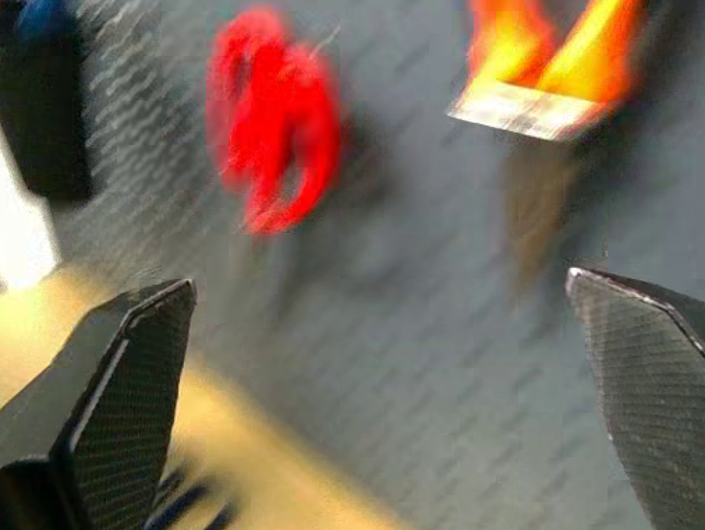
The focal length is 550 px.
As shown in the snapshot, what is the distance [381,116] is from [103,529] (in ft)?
0.682

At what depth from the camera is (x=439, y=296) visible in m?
0.266

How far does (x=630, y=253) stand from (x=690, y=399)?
0.135 meters

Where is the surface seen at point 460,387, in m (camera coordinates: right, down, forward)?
(0.056, 0.063, 0.287)

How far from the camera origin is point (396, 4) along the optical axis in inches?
8.66

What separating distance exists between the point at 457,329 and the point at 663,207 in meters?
0.112

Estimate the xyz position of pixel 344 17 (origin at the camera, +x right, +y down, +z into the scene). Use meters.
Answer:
(-0.003, -0.108, 0.238)

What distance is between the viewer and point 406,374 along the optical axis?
0.312 meters

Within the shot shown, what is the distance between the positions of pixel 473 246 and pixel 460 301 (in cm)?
3.2

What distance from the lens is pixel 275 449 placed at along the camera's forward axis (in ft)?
1.226

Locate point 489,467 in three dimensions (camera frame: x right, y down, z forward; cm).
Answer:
(7.4, 11.0, 30.2)

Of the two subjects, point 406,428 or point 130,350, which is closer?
point 130,350

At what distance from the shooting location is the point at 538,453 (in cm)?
27.3

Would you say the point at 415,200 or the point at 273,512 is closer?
the point at 415,200

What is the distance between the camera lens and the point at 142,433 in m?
0.076

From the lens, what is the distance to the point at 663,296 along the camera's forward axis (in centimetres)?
8.3

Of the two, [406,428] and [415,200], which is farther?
[406,428]

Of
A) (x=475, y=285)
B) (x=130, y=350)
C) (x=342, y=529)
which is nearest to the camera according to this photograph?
(x=130, y=350)

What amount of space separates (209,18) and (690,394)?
11.44 inches

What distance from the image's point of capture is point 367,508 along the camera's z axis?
34.0 centimetres

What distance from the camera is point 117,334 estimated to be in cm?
7.2

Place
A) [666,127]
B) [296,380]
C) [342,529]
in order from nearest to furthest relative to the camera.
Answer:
[666,127], [342,529], [296,380]

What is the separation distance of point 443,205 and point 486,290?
4.2cm
